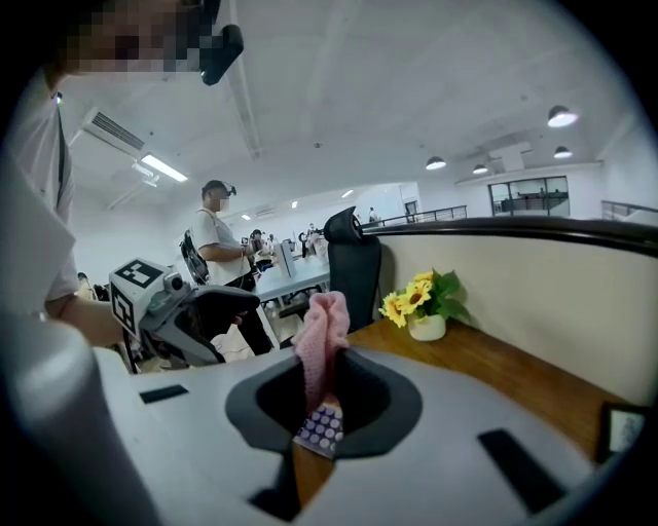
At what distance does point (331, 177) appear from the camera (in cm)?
348.3

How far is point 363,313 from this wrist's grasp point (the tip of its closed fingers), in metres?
0.636

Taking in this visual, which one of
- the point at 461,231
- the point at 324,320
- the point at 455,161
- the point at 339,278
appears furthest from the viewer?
the point at 455,161

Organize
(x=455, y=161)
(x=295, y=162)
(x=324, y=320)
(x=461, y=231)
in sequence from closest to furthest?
(x=324, y=320) → (x=461, y=231) → (x=295, y=162) → (x=455, y=161)

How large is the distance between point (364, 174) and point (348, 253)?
3.685 meters

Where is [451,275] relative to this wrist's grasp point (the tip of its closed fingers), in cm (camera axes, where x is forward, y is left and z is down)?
(24.7, -32.9, -2.5)

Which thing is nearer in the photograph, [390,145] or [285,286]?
[285,286]

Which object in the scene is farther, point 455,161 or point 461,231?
point 455,161

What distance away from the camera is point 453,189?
4340 millimetres

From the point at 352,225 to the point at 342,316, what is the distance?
22.90 inches

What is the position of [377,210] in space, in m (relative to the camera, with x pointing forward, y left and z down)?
(5.001, -1.593, -1.891)

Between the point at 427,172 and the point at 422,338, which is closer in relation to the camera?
the point at 422,338

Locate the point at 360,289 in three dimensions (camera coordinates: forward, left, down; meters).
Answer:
(0.712, -0.137, 0.111)

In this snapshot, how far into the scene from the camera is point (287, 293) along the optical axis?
47.04 inches

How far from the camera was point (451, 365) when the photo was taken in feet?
0.869

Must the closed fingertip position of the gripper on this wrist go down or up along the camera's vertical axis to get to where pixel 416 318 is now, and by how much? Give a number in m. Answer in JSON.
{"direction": "down", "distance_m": 0.085}

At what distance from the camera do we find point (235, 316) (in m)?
0.224

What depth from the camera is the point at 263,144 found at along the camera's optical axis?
2.773 metres

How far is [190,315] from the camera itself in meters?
0.175

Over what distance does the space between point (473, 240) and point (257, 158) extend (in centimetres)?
418.7

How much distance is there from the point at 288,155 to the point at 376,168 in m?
2.259

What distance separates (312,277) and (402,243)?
80.4 cm

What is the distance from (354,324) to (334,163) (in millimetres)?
3813

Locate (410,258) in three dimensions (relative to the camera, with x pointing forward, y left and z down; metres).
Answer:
(0.539, -0.296, -0.027)

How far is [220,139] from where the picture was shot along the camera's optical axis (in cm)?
209.2

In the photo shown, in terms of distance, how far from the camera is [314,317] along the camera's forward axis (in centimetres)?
10.7

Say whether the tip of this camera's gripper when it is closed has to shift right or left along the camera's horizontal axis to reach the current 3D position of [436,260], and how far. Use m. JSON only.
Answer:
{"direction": "right", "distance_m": 0.334}
